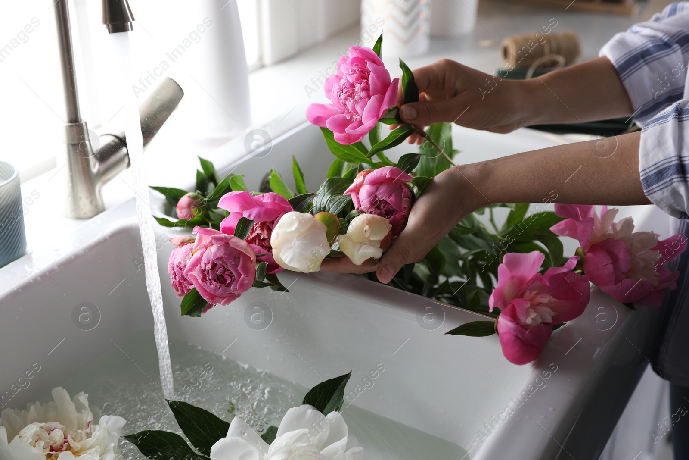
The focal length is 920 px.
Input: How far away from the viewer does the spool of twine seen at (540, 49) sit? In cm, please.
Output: 123.5 cm.
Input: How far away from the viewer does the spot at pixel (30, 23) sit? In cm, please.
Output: 90.4 cm.
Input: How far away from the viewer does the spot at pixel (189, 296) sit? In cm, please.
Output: 57.6 cm.
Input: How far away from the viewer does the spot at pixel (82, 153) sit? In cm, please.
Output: 71.1 cm.
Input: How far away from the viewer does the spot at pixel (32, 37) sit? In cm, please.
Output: 91.1 cm.
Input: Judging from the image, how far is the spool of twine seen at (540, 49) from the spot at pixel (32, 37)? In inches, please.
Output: 26.0 in.
